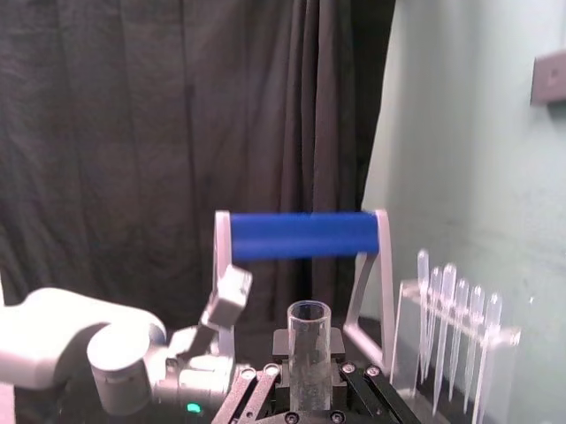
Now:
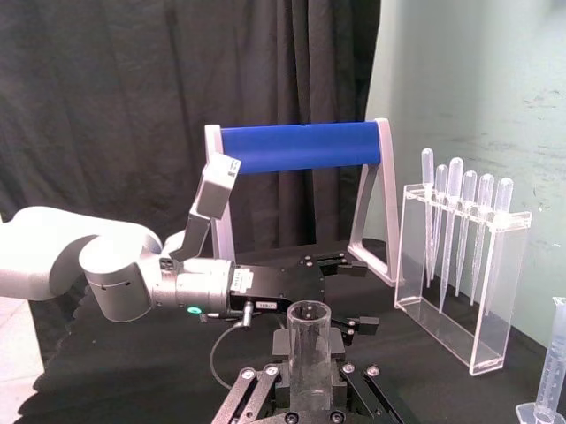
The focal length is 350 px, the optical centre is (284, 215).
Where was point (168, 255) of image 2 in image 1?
[175, 356]
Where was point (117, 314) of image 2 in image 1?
[116, 407]
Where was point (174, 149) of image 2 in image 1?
[178, 210]
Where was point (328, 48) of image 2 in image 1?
[332, 133]
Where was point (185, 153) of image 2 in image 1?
[188, 214]
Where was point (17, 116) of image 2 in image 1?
[31, 169]
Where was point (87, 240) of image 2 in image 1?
[96, 329]
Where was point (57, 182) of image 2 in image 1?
[60, 233]
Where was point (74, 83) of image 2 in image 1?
[90, 143]
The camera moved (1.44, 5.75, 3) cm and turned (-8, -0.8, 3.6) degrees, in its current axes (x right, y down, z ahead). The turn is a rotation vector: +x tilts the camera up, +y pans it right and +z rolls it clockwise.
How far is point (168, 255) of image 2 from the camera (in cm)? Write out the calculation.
In image 1: (175, 356)
Lens distortion: small
Corrected for the turn = (175, 356) rotated by (8, 0.8, -3.6) degrees = (192, 307)
Disparity in y = 307 - 255 = 52 px
Pixels from centre = 307 - 215 = 92 px
Depth = (focal length × move down - pixels from centre × move ahead) / disparity = (350 × 5.75 - 92 × 3) / 52 = (2012.5 - 276) / 52 = 1736.5 / 52 = 33.4 cm
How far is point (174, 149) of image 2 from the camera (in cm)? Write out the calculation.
In image 1: (178, 210)
Lens distortion: small
Corrected for the turn = (178, 210) rotated by (8, 0.8, -3.6) degrees = (181, 167)
Disparity in y = 167 - 149 = 18 px
Pixels from centre = 167 - 215 = -48 px
Depth = (focal length × move down - pixels from centre × move ahead) / disparity = (350 × 5.75 - (-48) × 3) / 18 = (2012.5 - (-144)) / 18 = 2156.5 / 18 = 119.8 cm
